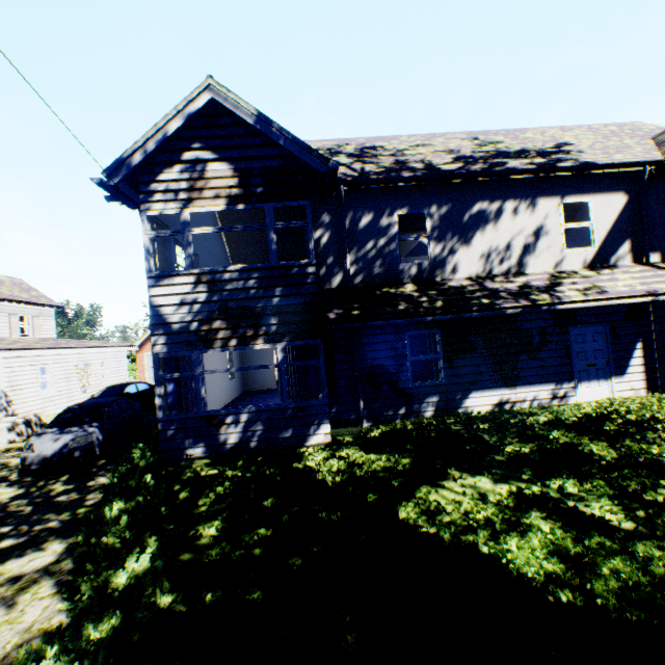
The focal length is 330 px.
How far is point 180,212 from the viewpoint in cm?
820

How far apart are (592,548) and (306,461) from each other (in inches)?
192

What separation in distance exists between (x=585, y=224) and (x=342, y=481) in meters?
10.3

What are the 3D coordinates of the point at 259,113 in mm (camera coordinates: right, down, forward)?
(-1710, -5106, 7762)

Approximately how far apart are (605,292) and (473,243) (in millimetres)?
3595

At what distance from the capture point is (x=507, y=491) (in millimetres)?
5445

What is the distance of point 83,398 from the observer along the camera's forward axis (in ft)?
66.5

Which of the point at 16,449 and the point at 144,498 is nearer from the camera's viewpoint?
the point at 144,498

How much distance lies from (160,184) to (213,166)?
4.48ft

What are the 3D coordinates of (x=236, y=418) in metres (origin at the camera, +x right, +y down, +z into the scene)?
(-2.36, 2.10, 8.16)

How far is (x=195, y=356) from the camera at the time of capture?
8.12 m

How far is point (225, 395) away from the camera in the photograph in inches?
604

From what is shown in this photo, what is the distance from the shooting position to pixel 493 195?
32.3 ft

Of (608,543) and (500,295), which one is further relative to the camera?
(500,295)

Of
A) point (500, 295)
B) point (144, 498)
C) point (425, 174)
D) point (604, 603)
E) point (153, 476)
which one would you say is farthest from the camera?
point (425, 174)

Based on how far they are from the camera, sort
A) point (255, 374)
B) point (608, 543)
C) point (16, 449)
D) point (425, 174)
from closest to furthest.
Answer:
point (608, 543)
point (425, 174)
point (16, 449)
point (255, 374)

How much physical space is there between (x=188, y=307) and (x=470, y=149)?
11208 mm

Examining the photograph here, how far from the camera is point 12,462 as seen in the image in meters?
10.7

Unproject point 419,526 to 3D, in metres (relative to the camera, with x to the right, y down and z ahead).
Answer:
(1.23, 2.74, 4.70)

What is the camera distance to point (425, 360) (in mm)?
9875

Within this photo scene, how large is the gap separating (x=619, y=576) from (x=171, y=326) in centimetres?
882

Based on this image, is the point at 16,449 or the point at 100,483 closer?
the point at 100,483

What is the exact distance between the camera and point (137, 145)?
24.9 ft
